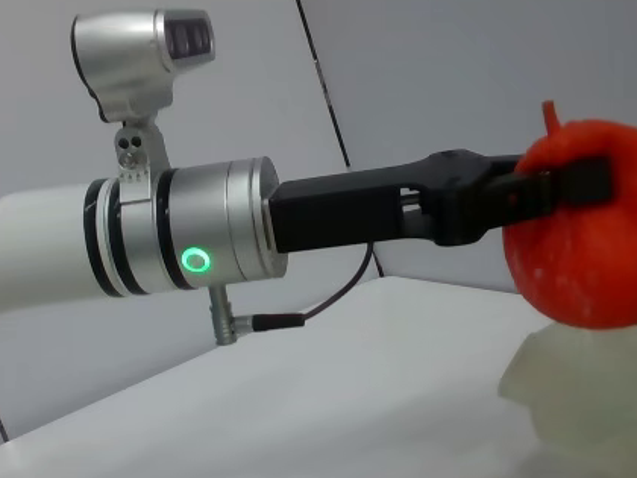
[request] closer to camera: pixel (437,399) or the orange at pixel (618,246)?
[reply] orange at pixel (618,246)
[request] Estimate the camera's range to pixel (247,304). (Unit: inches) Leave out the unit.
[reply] 35.2
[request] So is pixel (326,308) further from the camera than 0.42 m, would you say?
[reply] Yes.
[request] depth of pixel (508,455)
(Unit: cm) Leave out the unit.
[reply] 50.4
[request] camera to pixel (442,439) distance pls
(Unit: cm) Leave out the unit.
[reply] 54.6
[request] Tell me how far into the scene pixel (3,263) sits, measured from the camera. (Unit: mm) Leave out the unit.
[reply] 417
